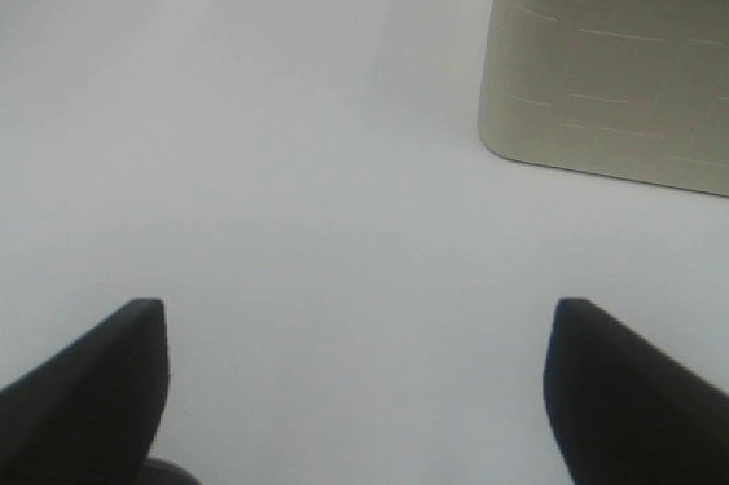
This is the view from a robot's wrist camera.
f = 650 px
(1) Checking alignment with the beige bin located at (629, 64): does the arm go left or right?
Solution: right
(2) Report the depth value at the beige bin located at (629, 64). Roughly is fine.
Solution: 15 in
